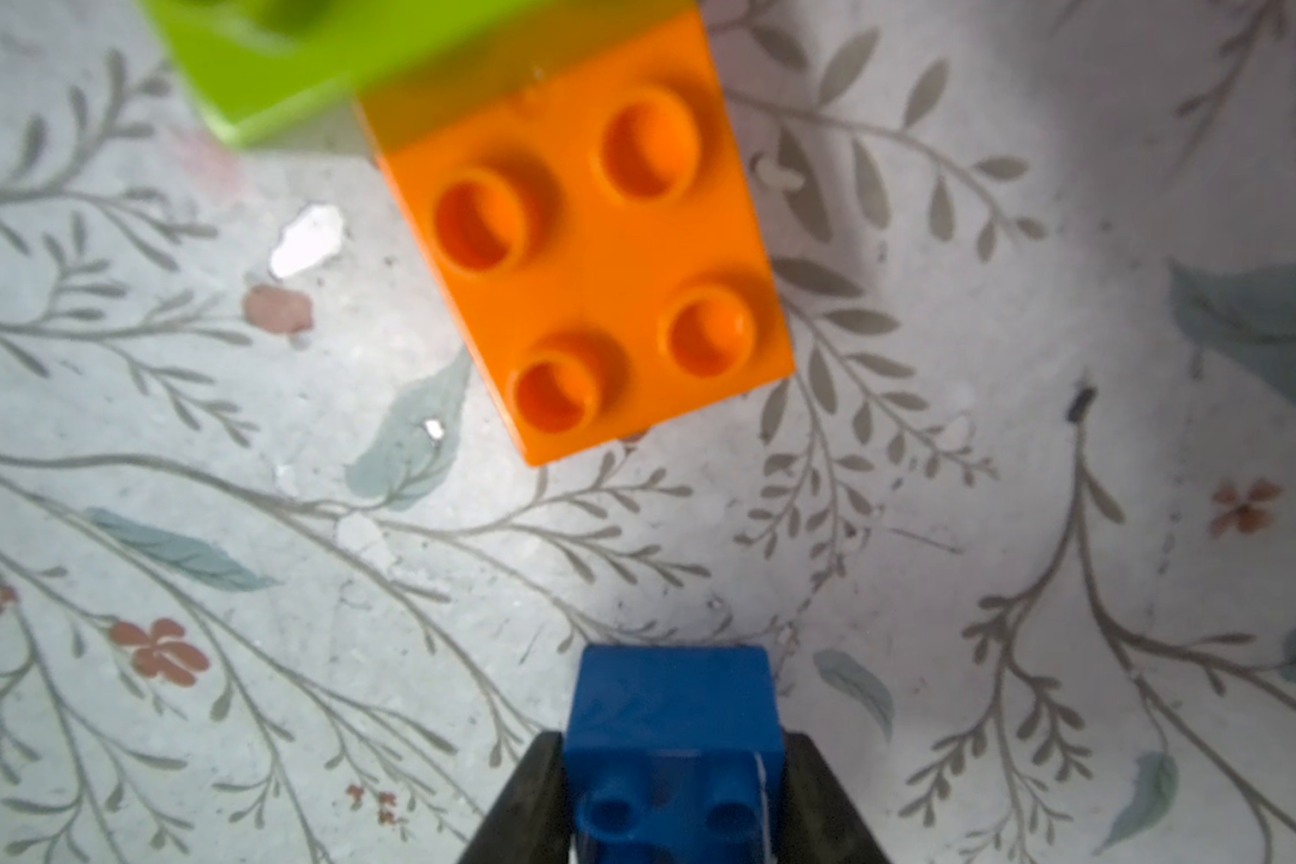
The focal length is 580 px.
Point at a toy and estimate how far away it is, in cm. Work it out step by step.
Location: (579, 207)
Edge pixels: (440, 281), (749, 195)
Apparent size = sqrt((749 - 440)**2 + (281 - 195)**2) = 321 px
Physical size ~ 3.0 cm
Depth = focal length * physical size / apparent size = 580 * 3.0 / 321 = 5.4 cm
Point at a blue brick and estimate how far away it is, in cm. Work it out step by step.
Location: (676, 733)
Edge pixels: (567, 779), (780, 780)
Apparent size = sqrt((780 - 567)**2 + (780 - 779)**2) = 213 px
Physical size ~ 3.0 cm
Depth = focal length * physical size / apparent size = 580 * 3.0 / 213 = 8.2 cm
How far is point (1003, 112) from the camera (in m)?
0.07
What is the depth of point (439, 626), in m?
0.10
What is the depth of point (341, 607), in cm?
9.7
